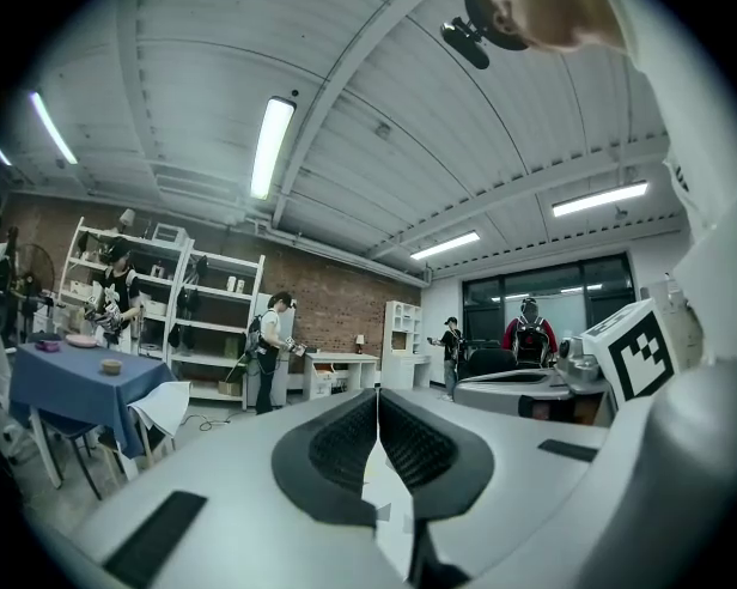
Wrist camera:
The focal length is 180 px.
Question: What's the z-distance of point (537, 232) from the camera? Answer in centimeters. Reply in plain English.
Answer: Point (537, 232) sits 221.7 cm from the camera.

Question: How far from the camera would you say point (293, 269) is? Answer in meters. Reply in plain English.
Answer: In camera coordinates, point (293, 269) has a depth of 2.990 m.

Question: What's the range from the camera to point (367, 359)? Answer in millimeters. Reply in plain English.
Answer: Point (367, 359) lies at roughly 2896 mm from the camera.

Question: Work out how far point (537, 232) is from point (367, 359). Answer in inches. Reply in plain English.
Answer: The estimated distance from point (367, 359) to point (537, 232) is 140.1 in.

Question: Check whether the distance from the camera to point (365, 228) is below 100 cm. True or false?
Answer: False

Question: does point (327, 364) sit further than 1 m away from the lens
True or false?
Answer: True

